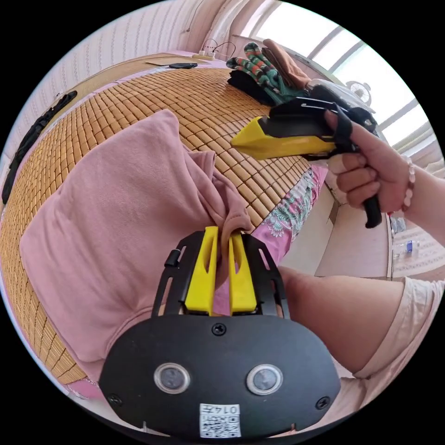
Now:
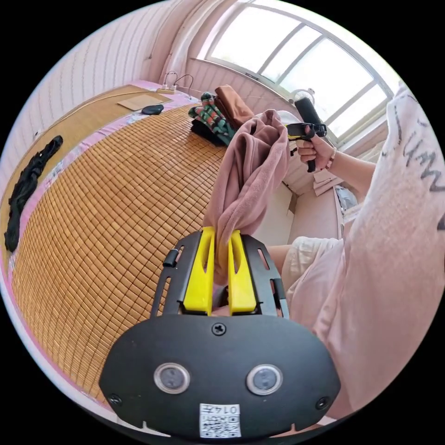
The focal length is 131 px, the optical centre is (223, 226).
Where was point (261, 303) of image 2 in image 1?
on the gripper
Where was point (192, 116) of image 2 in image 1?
[231, 66]
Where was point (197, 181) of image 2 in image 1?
[228, 128]
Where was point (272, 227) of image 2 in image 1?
[309, 235]
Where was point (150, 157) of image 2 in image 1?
[162, 96]
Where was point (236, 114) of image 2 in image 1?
[291, 71]
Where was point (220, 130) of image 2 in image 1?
[270, 82]
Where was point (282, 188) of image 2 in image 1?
[325, 192]
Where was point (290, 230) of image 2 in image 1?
[328, 243]
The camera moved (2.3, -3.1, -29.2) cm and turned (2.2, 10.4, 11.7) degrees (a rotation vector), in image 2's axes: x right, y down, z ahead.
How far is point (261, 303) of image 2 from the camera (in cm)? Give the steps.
Same point in image 1: it moves with the camera, so can't triangulate
Depth by eye ≈ 6.2 cm
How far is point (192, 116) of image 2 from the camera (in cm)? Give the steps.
Same point in image 1: (231, 66)
Lens distortion: too large to triangulate
Depth by eye ≈ 61.6 cm
